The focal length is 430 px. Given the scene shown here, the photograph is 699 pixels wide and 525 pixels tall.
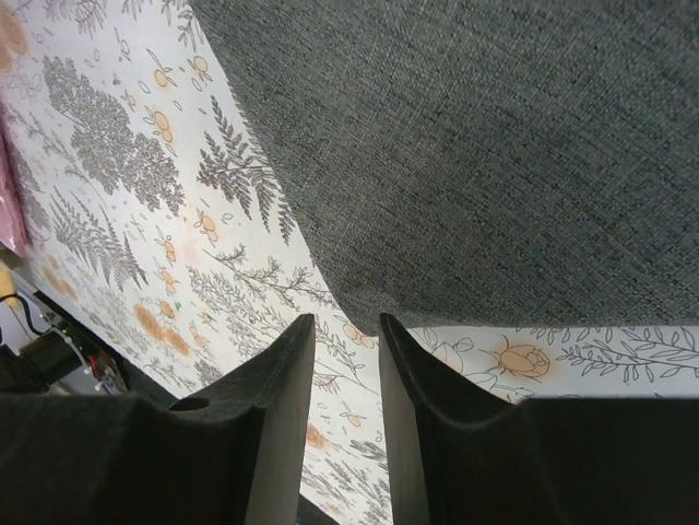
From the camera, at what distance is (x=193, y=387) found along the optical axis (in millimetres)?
415

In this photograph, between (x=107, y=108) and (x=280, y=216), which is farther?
(x=107, y=108)

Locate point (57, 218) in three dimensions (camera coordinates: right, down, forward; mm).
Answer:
(-273, -46, 396)

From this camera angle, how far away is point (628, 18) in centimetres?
9.9

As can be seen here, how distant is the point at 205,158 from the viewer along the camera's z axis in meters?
0.22

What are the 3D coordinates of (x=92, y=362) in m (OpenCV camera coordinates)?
(-0.338, 0.125, 0.558)

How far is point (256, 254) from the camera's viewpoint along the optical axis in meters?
0.24

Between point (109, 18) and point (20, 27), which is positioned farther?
point (20, 27)

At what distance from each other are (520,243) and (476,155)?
1.20 inches

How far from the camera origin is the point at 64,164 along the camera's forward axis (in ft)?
1.07

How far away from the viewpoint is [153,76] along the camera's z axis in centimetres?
21.2

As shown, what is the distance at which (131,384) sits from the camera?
0.56 meters

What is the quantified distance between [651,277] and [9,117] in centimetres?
44.0

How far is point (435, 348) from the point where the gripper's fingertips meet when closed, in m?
0.06

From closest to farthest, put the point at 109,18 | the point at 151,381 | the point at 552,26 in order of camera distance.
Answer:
the point at 552,26 → the point at 109,18 → the point at 151,381

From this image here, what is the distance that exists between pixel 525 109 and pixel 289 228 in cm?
12.4

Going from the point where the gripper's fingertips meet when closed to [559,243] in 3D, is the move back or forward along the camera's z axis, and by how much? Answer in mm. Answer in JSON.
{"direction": "back", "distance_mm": 21}

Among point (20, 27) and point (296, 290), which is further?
point (20, 27)

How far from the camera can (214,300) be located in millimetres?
296

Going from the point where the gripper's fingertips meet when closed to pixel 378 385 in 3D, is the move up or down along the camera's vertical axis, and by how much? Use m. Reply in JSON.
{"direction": "down", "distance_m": 0.046}

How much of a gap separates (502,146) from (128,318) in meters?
0.41

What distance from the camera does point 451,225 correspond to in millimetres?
142

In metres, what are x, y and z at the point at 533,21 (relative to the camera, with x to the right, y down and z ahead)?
(0.047, -0.063, 0.108)

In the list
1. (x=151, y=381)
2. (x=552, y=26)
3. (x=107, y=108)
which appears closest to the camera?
(x=552, y=26)

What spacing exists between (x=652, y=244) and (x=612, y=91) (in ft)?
0.14

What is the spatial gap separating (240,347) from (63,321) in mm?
393

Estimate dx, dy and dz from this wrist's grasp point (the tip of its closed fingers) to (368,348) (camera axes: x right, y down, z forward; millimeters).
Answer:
(11, 23, 74)
